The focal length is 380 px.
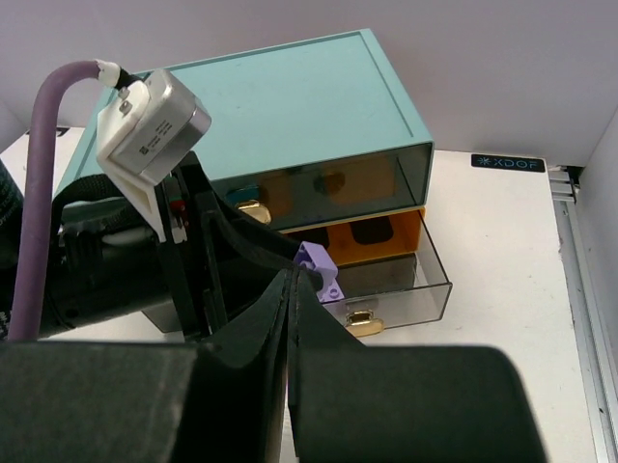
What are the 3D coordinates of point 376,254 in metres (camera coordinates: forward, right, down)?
(0.425, 0.075, 0.019)

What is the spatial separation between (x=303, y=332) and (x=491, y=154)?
66.7 cm

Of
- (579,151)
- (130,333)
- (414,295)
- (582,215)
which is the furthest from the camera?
(579,151)

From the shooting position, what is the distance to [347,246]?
43.6cm

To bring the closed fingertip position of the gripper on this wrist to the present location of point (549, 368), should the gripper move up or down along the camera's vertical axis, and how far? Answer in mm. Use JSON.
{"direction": "down", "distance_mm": 125}

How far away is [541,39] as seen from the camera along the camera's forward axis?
0.499 meters

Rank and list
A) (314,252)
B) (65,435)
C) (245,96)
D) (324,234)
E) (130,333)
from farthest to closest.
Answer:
1. (130,333)
2. (324,234)
3. (245,96)
4. (314,252)
5. (65,435)

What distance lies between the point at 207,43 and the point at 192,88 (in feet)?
0.860

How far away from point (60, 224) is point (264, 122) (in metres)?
0.211

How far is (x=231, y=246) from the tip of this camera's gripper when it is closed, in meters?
0.073

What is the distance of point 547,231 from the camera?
524mm

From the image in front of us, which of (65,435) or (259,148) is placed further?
(259,148)

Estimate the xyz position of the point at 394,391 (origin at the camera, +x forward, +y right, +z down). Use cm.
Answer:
(3.1, 0.7, 1.3)

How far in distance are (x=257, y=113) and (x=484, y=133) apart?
42.9cm

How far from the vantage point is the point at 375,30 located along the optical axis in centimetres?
54.7

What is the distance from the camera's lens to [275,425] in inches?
2.82

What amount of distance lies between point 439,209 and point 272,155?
0.339m

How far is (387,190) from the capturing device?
1.139 ft

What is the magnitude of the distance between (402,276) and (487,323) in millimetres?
115

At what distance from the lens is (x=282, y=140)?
338mm

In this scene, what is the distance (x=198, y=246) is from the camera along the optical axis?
0.687 feet

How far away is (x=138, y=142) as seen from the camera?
0.163 metres

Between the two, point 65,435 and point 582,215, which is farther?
point 582,215

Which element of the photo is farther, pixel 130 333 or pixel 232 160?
pixel 130 333

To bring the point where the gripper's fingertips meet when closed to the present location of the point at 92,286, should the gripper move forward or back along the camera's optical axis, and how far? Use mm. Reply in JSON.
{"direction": "forward", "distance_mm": 47}

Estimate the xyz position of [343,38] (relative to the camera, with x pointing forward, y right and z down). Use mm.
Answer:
(457, 41, -242)

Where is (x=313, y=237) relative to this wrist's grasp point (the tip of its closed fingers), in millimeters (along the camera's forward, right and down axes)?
(299, 11, -16)
